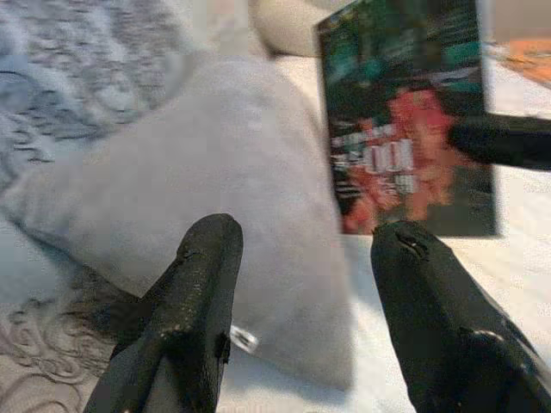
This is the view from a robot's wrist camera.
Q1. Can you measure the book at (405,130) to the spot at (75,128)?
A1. About 240 mm

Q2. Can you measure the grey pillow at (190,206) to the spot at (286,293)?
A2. About 89 mm

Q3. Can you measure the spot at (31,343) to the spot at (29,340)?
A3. About 2 mm

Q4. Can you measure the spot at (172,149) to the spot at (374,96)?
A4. About 165 mm

